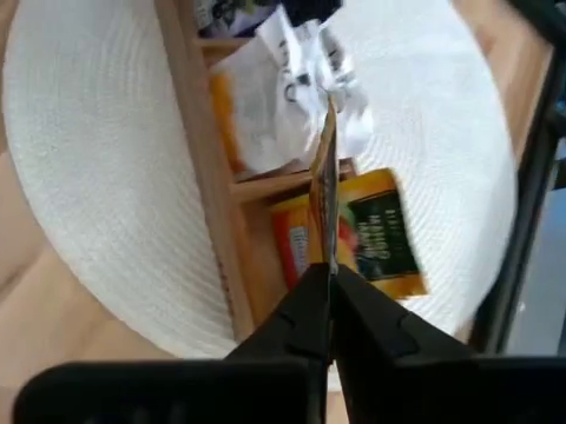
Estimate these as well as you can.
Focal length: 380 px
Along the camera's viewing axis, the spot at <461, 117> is 32.6 centimeters out.
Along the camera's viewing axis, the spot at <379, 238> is 19.0 centimeters out.
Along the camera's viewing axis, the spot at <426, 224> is 29.4 centimeters out.
